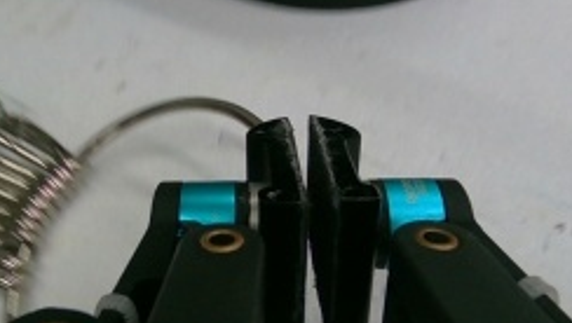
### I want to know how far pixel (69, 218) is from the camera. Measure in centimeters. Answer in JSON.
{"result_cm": 15}

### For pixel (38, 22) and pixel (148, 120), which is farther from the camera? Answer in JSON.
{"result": "pixel (38, 22)"}

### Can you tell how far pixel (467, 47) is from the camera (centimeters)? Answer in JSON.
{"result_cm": 19}

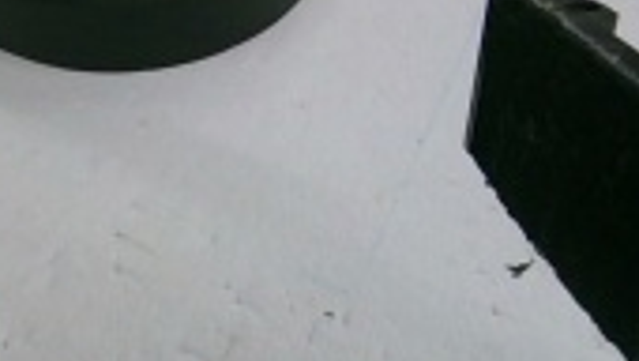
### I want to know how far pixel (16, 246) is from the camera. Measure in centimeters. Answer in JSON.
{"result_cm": 22}

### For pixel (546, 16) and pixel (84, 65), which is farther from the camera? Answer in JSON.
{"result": "pixel (84, 65)"}

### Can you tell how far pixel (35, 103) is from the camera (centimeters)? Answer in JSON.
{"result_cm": 26}

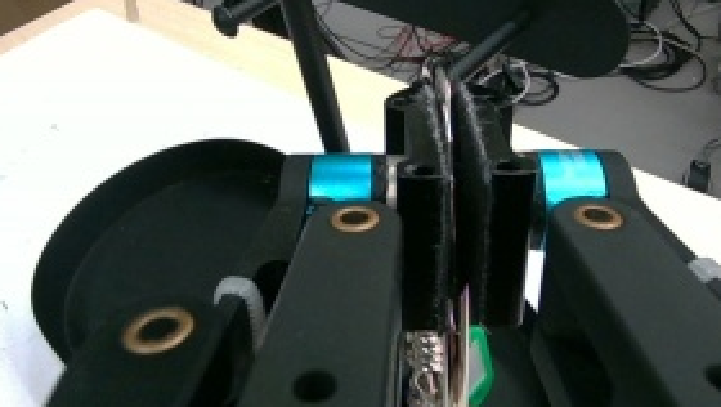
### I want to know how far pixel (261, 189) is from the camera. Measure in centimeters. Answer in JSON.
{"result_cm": 37}

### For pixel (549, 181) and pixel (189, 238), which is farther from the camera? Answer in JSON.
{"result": "pixel (189, 238)"}

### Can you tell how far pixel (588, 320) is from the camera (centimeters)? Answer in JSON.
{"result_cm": 7}

